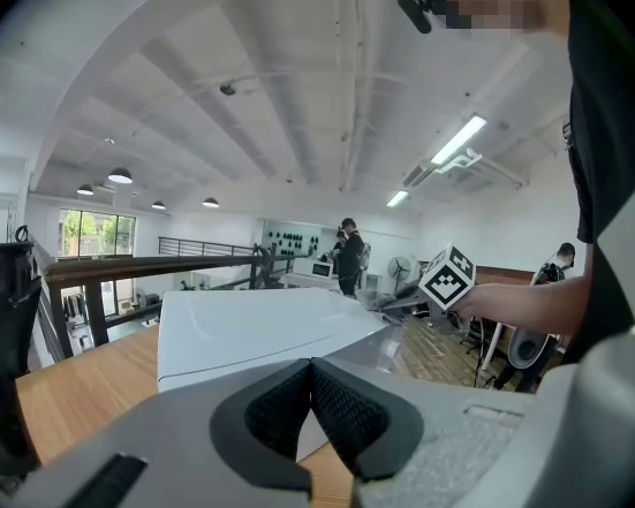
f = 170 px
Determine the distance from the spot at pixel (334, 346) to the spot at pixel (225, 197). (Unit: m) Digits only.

6.85

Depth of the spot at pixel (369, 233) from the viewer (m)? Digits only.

5.59

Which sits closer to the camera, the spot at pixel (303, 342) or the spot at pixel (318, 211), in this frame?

spot at pixel (303, 342)

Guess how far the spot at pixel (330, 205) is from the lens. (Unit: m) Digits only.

5.79

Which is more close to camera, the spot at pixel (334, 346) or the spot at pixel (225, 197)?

spot at pixel (334, 346)

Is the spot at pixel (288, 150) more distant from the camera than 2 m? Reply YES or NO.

YES

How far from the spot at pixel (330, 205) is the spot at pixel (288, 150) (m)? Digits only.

2.26

